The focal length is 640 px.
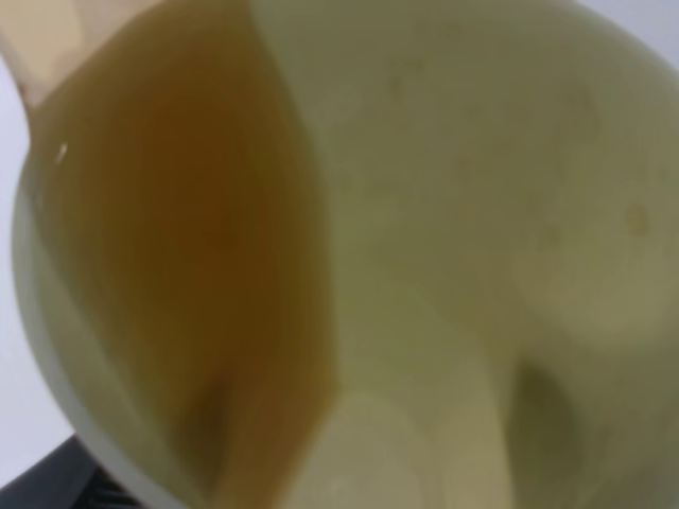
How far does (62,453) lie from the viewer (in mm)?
88

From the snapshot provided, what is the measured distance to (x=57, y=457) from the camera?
0.087m
